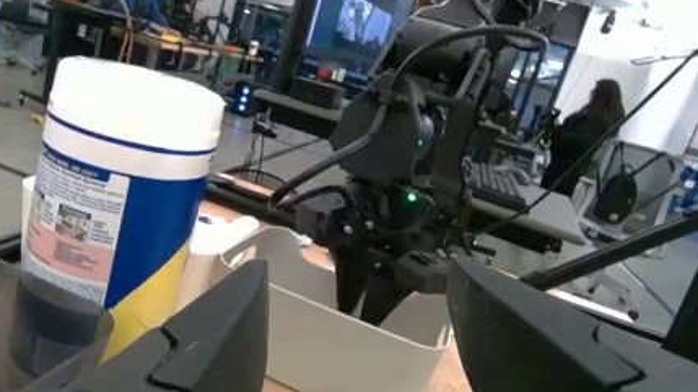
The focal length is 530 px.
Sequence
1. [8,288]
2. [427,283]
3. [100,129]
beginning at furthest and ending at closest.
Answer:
[427,283]
[8,288]
[100,129]

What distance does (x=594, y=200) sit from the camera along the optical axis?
3920mm

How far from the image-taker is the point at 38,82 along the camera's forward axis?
163.74 inches

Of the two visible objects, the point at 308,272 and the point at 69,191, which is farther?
the point at 308,272

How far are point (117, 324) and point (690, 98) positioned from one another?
5399 millimetres

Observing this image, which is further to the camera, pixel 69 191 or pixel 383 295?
pixel 383 295

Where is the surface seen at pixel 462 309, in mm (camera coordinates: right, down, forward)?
(21, 21, 101)

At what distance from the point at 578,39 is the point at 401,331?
505.6 centimetres

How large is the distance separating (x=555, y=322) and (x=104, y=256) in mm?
238

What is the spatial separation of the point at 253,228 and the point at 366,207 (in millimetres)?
163

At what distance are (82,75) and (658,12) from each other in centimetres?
556.8

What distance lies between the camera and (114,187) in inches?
9.65

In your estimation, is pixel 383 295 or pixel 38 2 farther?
pixel 38 2

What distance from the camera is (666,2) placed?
4.738 meters

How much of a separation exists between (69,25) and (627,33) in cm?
469.7

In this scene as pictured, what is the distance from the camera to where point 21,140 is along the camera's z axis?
10.323 feet

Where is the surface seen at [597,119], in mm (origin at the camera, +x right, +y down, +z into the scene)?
(1574, -488, 3465)

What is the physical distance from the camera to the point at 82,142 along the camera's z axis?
9.26 inches

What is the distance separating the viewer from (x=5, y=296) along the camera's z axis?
304mm

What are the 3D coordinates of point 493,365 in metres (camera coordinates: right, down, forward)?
(0.023, 0.027, 0.088)

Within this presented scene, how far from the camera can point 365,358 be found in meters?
0.390

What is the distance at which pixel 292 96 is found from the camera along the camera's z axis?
1032mm

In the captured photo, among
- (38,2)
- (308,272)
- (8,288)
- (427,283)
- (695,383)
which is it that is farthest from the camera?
(38,2)
